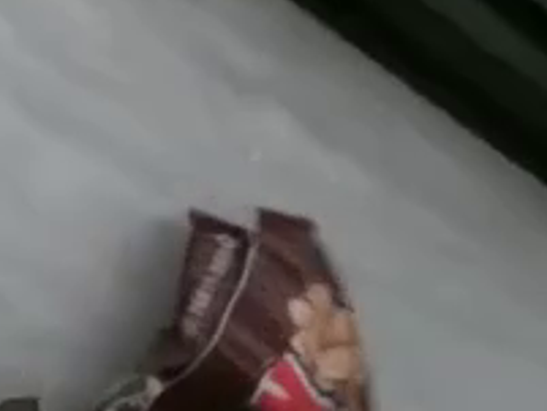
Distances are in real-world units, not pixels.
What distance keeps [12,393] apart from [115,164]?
1.43 inches

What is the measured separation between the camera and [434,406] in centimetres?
14.7

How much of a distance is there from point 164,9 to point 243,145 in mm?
24

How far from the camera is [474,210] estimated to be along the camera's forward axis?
6.32 inches

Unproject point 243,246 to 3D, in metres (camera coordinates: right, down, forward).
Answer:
(-0.004, 0.006, 0.122)

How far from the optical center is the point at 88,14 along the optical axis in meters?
0.131

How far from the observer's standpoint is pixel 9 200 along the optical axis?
118mm

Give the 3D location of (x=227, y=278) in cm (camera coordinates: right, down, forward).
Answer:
(-0.6, 1.0, 11.8)

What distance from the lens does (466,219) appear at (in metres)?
0.159

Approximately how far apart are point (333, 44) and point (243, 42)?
0.055 ft

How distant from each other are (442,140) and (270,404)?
6.4cm

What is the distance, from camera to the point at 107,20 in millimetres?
133

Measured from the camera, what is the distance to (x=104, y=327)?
0.121m

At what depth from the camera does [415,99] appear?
16.0 centimetres

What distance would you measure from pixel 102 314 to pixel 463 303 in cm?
6.3

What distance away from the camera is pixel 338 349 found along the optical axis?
124 millimetres

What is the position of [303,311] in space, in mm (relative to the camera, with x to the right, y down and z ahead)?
(4, 14, 122)
